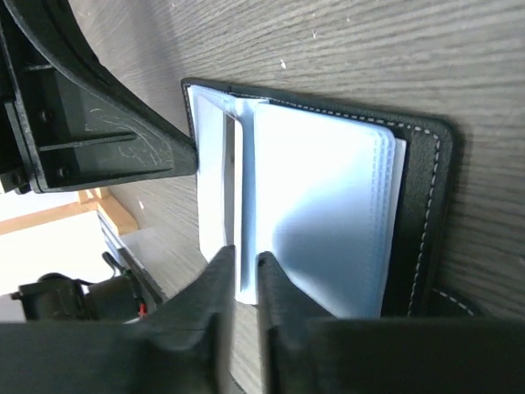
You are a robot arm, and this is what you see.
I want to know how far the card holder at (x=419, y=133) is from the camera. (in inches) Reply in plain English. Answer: The camera is 3.6 inches from the card holder at (x=419, y=133).
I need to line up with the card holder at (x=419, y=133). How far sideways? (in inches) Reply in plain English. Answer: 1.7 inches right, more or less.
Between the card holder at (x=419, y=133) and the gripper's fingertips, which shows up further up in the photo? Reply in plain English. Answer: The card holder at (x=419, y=133) is further up in the photo.
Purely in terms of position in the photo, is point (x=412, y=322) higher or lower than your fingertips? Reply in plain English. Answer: Point (x=412, y=322) is lower in the photo.
